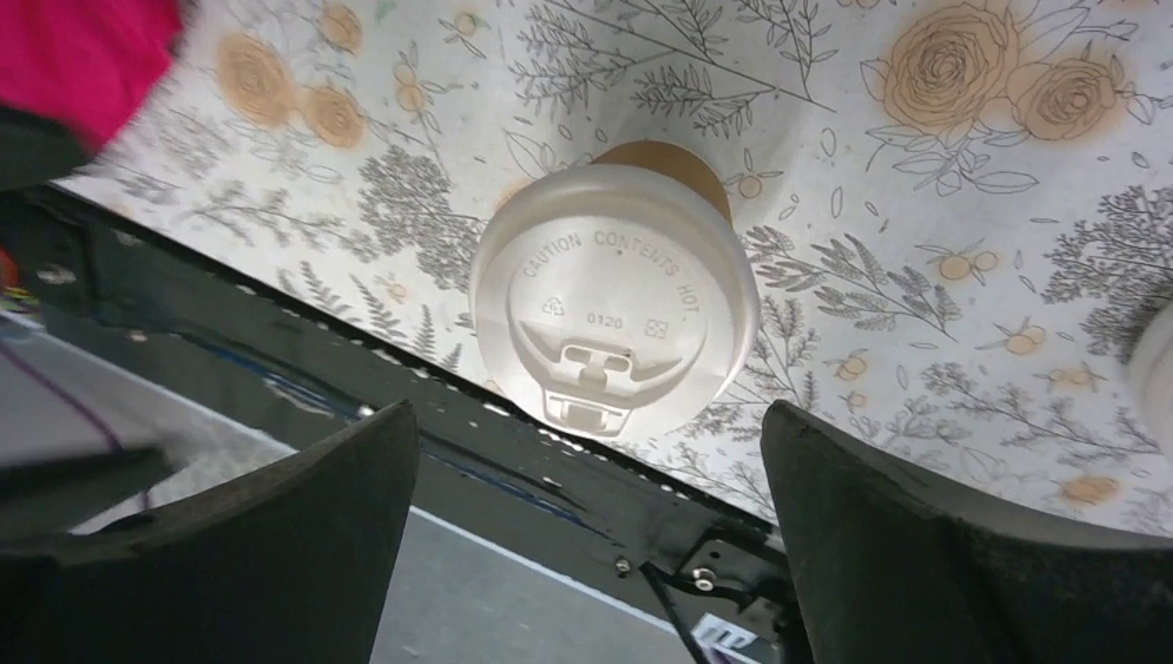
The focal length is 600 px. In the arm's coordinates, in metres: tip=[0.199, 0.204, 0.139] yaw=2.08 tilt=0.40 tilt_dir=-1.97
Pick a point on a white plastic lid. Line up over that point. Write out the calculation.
White plastic lid: pixel (613, 289)
Going straight down, the gripper lands at: (617, 343)
Error right in the picture ≈ -0.001 m
Error up in the picture ≈ 0.018 m
Picture right, in the arm's axes = (cos(yaw), sin(yaw)) = (cos(2.08), sin(2.08)) = (-0.487, 0.873)
Picture up, in the arm's axes = (-sin(yaw), cos(yaw)) = (-0.873, -0.487)
Move = error right × picture right + error up × picture up = -0.001 × (-0.487, 0.873) + 0.018 × (-0.873, -0.487) = (-0.015, -0.010) m
Target = tip + move = (0.199, 0.204) + (-0.015, -0.010) = (0.184, 0.194) m
Length of the move = √((-0.015)² + (-0.010)²) = 0.018 m
Lined up before the move (within 0.02 m)? 0.018 < 0.02, so yes
